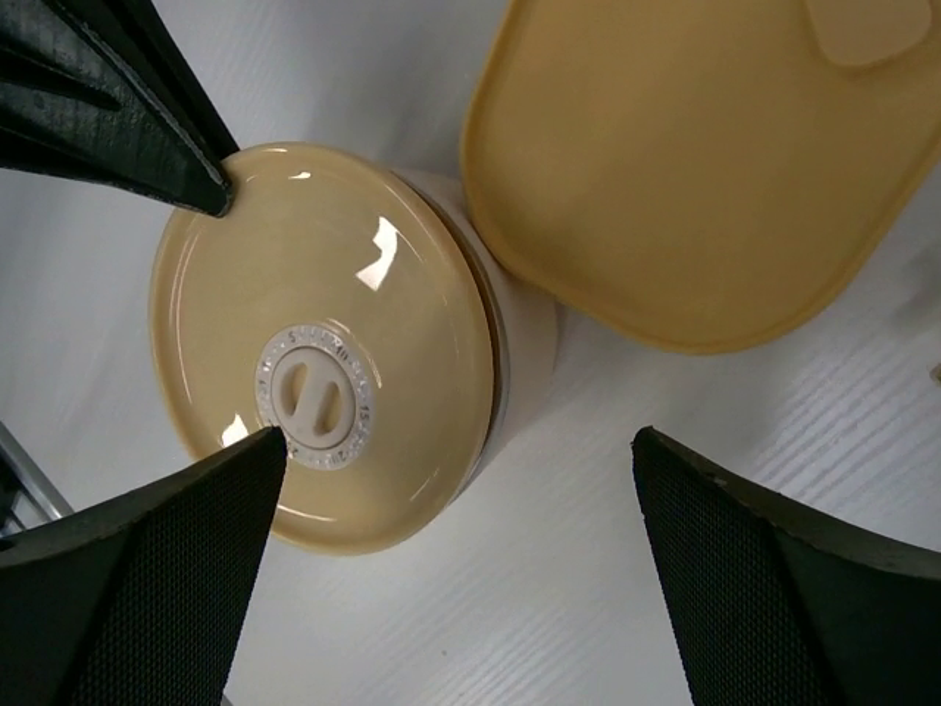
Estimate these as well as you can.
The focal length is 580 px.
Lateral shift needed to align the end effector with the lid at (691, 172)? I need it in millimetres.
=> Right by 57 mm
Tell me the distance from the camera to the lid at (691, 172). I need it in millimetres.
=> Approx. 137 mm
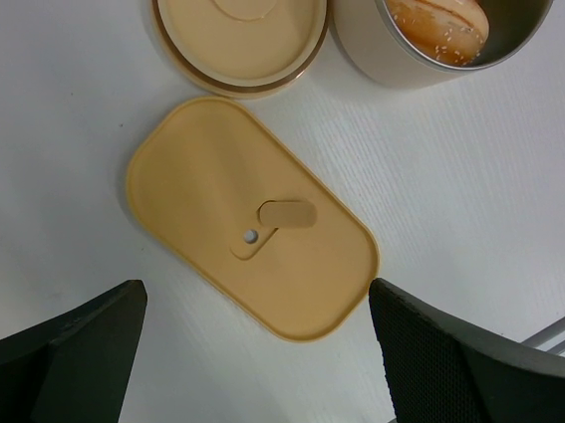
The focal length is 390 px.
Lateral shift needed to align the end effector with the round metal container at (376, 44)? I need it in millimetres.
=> Right by 72 mm
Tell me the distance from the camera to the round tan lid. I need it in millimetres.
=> Approx. 245 mm
